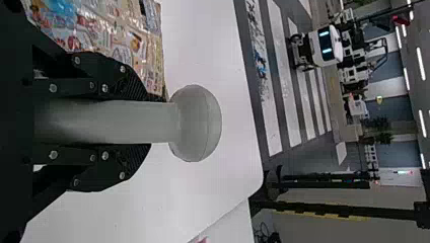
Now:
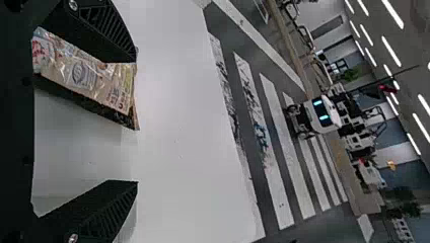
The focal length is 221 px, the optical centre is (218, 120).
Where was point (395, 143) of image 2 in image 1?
[389, 77]
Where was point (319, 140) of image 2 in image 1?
[317, 73]
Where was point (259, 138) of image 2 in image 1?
[259, 70]
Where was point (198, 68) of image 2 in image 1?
[217, 16]
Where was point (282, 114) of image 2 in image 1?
[284, 45]
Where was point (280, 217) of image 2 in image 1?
[271, 146]
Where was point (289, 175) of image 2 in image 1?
[283, 108]
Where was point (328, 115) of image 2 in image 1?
[331, 49]
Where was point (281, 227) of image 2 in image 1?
[271, 154]
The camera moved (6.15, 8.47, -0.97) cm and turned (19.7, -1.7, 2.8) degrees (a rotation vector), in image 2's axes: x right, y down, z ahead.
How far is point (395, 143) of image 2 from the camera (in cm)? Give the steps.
In image 1: (389, 77)
Lens distortion: small
With the camera's turn undone = (389, 77) rotated by (-19.7, 1.7, -2.8) degrees = (397, 145)
Shift in x = 397 - 395 = 2 px, too small to triangulate
Depth by eye ≈ 1235.0 cm
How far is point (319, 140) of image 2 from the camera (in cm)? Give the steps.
In image 1: (317, 73)
Lens distortion: small
With the camera's turn undone = (317, 73) rotated by (-19.7, 1.7, -2.8) degrees = (323, 145)
Shift in y = 145 - 140 = 5 px, too small to triangulate
Depth by eye ≈ 545.1 cm
